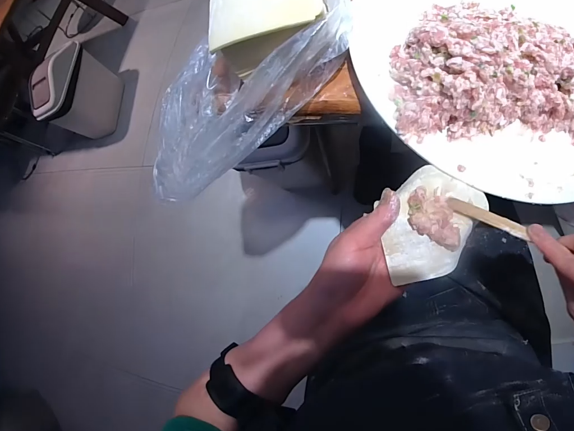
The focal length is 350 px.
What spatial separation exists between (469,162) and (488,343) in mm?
182

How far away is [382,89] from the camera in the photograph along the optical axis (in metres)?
0.285

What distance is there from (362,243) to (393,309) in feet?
0.541

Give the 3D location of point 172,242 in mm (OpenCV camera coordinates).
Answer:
(-418, 90, 1191)

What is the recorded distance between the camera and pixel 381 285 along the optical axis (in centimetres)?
26.4

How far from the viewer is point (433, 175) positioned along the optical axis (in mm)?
259

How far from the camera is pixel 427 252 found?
0.845 ft

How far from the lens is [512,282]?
342 mm

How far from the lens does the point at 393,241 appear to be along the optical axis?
0.870 ft

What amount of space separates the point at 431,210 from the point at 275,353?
174mm

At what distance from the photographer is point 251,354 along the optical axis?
0.285m

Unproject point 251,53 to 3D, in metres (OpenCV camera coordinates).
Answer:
(-0.041, -0.142, 0.289)

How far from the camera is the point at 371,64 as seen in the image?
11.46 inches

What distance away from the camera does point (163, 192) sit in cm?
35.5

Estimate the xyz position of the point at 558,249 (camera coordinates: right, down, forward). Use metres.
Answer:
(0.197, 0.025, 0.196)
